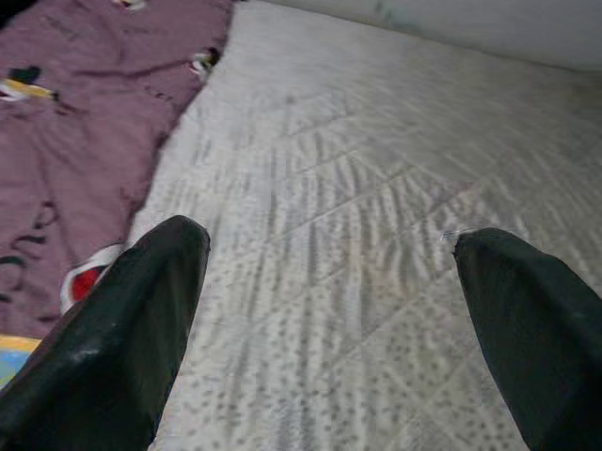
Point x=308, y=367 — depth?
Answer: The camera is 43.0 centimetres from point x=308, y=367.
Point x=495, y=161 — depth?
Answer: The camera is 81.6 centimetres from point x=495, y=161.
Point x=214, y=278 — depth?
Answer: The camera is 48.4 centimetres from point x=214, y=278.
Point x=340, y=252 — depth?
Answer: The camera is 55.6 centimetres from point x=340, y=252.
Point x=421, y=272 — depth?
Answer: The camera is 56.2 centimetres from point x=421, y=272.
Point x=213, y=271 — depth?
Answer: The camera is 49.1 centimetres from point x=213, y=271.
